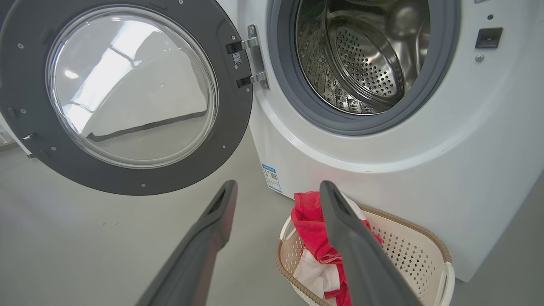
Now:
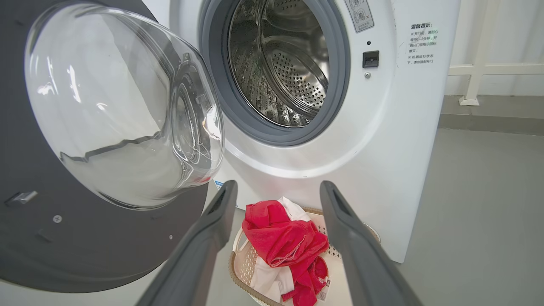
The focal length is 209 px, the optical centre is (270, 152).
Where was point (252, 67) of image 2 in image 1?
[313, 45]
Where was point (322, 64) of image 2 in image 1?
[396, 45]
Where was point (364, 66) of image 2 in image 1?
[477, 46]
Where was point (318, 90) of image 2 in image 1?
[386, 74]
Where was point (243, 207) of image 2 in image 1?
[290, 195]
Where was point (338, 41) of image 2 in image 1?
[447, 12]
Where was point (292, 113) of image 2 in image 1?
[351, 99]
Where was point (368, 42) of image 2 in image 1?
[489, 16]
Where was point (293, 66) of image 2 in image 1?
[359, 46]
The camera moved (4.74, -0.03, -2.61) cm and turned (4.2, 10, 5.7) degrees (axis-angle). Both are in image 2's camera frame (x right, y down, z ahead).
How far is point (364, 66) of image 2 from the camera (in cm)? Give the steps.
In image 1: (477, 46)
Lens distortion: too large to triangulate
Estimated depth: about 30.3 cm
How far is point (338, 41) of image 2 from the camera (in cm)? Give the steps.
In image 1: (447, 12)
Lens distortion: too large to triangulate
Estimated depth: about 30.3 cm
